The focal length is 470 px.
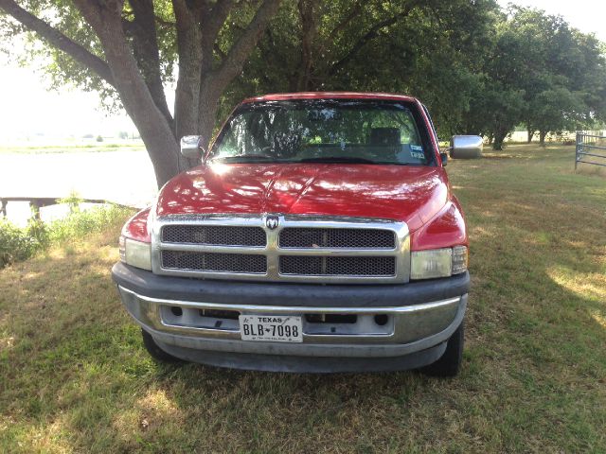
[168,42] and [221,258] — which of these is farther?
[168,42]

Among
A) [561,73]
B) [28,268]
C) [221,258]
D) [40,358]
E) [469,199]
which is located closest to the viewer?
[221,258]

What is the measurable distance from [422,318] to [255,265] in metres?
0.93

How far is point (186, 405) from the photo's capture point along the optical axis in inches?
112

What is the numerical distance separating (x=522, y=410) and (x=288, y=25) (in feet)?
41.4

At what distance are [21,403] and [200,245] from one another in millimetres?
1555

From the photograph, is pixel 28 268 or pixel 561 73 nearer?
pixel 28 268

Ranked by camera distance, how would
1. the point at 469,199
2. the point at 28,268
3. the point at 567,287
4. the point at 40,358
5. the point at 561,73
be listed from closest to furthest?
the point at 40,358 < the point at 567,287 < the point at 28,268 < the point at 469,199 < the point at 561,73

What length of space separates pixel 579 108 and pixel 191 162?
26473 mm

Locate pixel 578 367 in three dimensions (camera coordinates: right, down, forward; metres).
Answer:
(1.90, 0.97, 3.27)

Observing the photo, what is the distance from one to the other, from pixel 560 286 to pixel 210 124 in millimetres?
6344

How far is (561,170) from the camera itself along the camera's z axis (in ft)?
53.7

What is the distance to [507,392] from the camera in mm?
2965

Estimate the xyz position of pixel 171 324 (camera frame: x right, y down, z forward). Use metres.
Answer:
(-0.74, 0.55, 2.66)

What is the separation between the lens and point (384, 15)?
13.3 m

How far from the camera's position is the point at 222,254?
2588 mm

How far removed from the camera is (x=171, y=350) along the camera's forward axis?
2873 mm

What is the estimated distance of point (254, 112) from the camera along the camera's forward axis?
4.24 meters

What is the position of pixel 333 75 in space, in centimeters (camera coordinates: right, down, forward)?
(91, -451, 1402)

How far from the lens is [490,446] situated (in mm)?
2486

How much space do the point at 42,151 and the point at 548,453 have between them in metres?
55.4

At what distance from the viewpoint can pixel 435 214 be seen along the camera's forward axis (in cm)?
267
